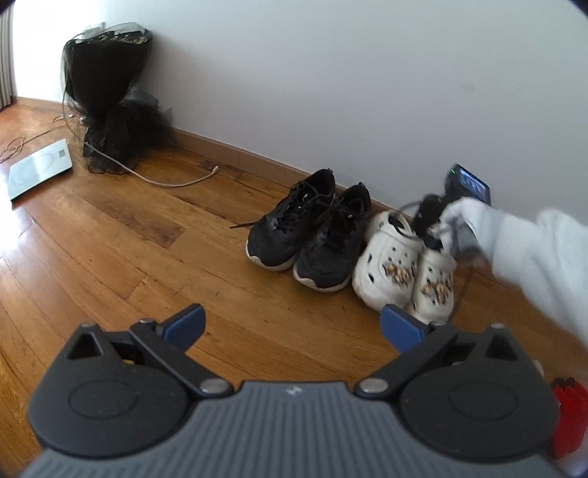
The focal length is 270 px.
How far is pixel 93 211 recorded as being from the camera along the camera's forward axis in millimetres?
469

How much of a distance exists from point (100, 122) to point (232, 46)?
15.91 inches

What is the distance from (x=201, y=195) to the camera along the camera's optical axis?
56.5 centimetres

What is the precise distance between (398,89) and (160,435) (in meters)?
0.544

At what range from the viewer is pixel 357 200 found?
498mm

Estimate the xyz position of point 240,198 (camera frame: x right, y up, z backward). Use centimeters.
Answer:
(-12.6, 9.8, -58.5)

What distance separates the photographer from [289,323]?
0.421m

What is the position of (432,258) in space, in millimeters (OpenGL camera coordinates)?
(248, -28, -458)

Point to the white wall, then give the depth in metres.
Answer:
(367, 74), 0.423 metres

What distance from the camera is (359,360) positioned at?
0.399m

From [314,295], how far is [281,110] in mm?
383

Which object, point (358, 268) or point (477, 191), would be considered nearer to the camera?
point (477, 191)

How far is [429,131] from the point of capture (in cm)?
45.3

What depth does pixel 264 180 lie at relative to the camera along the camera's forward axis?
2.105 ft

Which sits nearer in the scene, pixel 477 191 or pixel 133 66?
pixel 477 191

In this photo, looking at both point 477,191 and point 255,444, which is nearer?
point 255,444

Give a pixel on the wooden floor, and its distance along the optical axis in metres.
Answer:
(110, 257), 0.412 metres

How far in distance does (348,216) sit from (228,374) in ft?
1.103

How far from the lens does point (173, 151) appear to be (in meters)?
0.658
